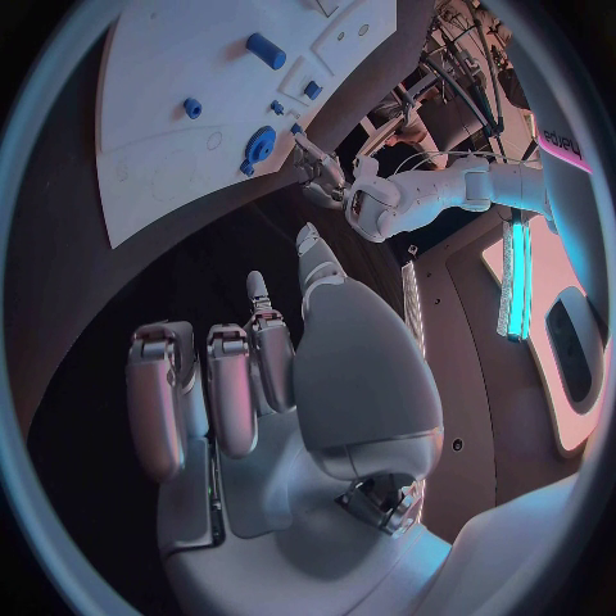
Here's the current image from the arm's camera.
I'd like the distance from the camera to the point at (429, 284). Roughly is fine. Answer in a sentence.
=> The depth is 181 cm.
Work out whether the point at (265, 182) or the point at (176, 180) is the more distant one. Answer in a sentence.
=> The point at (265, 182) is further.
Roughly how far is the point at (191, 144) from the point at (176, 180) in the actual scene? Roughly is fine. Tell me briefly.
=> Close to 4 cm.
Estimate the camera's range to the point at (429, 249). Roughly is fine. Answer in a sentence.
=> It's roughly 223 cm from the lens.
